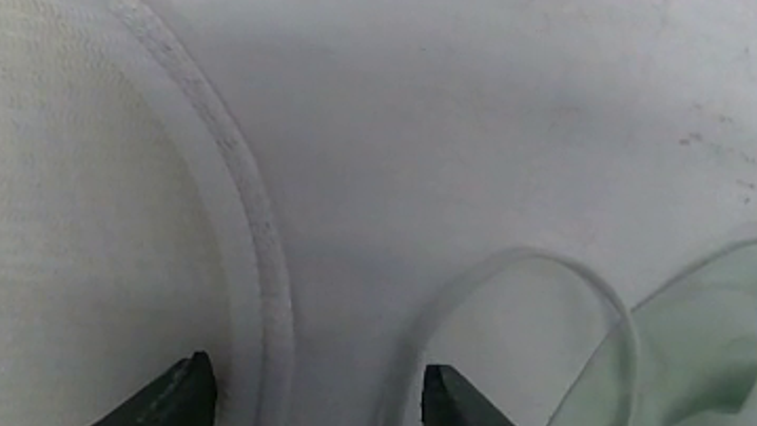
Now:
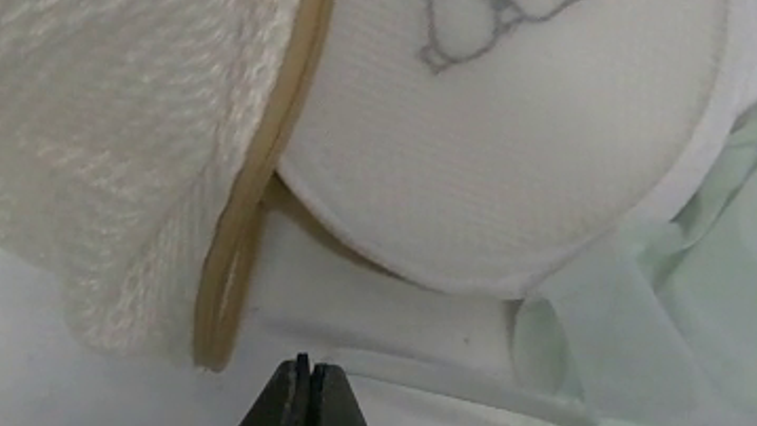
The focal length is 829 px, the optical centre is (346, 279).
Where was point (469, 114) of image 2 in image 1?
out of view
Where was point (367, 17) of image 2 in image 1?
out of view
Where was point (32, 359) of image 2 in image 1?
out of view
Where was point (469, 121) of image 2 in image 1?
out of view
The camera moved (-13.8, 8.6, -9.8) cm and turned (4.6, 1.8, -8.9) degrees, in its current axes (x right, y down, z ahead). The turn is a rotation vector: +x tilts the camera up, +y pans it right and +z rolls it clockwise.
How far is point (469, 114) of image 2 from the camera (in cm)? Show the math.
Match in image 1: out of view, so can't triangulate
Depth by eye ≈ 22.6 cm
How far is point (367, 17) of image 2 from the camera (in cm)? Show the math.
Match in image 1: out of view, so can't triangulate
Depth by eye ≈ 20.9 cm
